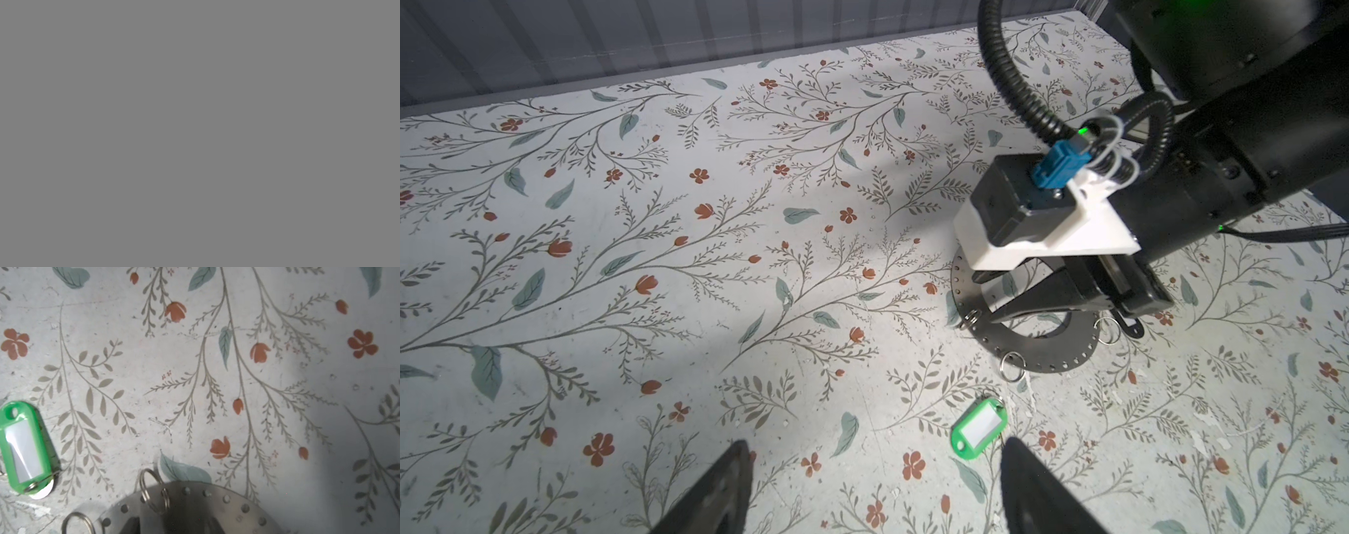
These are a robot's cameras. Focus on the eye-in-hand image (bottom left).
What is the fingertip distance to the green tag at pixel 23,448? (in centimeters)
9 centimeters

